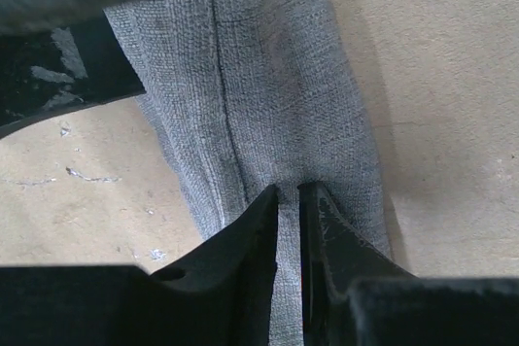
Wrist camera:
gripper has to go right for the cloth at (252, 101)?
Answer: no
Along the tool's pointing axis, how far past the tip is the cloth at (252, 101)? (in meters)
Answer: The cloth at (252, 101): 0.014 m.
